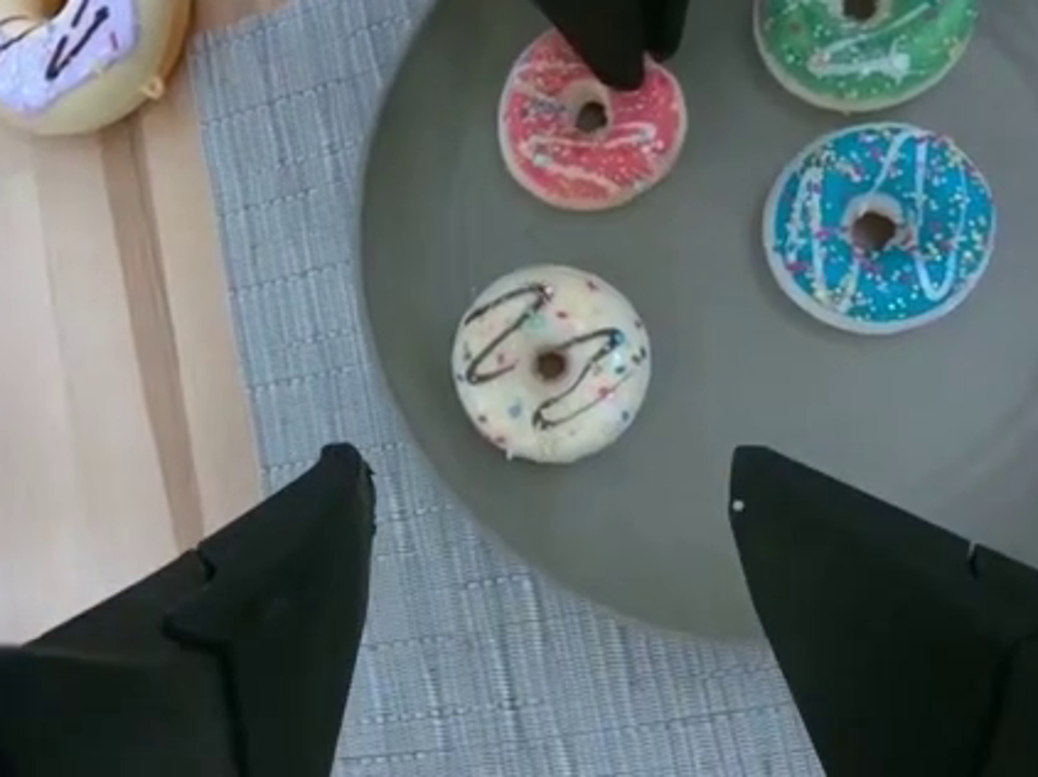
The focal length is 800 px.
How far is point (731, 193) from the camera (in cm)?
20.5
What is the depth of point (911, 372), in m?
0.191
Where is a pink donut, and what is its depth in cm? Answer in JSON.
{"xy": [591, 138], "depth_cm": 20.0}
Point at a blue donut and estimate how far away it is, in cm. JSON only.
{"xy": [881, 200], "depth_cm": 18.4}
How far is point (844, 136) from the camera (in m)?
0.187
